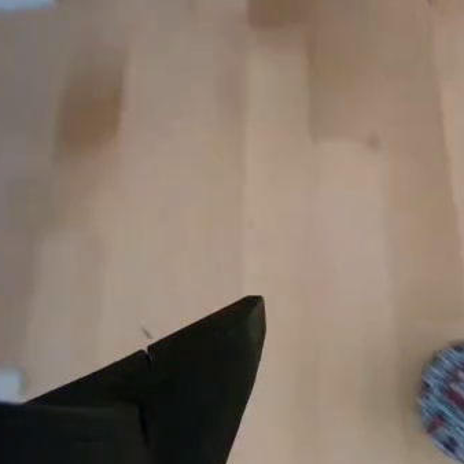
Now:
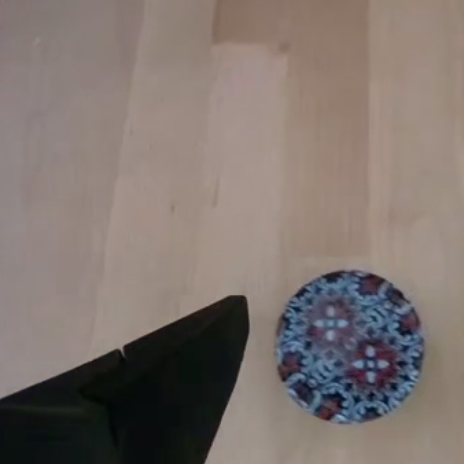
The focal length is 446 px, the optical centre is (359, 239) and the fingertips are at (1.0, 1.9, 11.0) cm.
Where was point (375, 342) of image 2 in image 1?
out of view
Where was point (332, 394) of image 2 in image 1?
out of view
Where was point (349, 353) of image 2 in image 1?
out of view
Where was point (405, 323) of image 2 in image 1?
out of view
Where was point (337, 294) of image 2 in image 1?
out of view
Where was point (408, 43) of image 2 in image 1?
out of view
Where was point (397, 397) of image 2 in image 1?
out of view
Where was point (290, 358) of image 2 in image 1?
[434, 416]
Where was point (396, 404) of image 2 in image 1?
out of view
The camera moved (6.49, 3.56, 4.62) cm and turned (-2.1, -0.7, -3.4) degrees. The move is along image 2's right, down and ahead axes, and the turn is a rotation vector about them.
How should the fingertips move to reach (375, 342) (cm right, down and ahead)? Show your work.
Same point in image 1: out of view, so can't triangulate
Depth ≈ 18.1 cm
Right of the camera = (x - centre x) · depth / focal length = (375 - 359) · 18.1 / 446 = 0.6 cm
Down from the camera = (y - centre y) · depth / focal length = (342 - 239) · 18.1 / 446 = 4.2 cm
From the fingertips = (right, down, depth) - fingertips = (0.6, 4.2, 18.1) - (1.0, 1.9, 11.0) = (-0.4, 2.3, 7.1) cm
Would closing now pinch that exact spot? no
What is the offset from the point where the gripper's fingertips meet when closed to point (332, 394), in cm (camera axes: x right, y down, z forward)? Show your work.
Same point in image 1: out of view, so can't triangulate
Depth ≈ 17.8 cm
Right of the camera = (x - centre x) · depth / focal length = (332 - 359) · 17.8 / 446 = -1.1 cm
Down from the camera = (y - centre y) · depth / focal length = (394 - 239) · 17.8 / 446 = 6.2 cm
From the fingertips = (right, down, depth) - fingertips = (-1.1, 6.2, 17.8) - (1.0, 1.9, 11.0) = (-2.1, 4.3, 6.8) cm
Would closing now pinch that exact spot? no
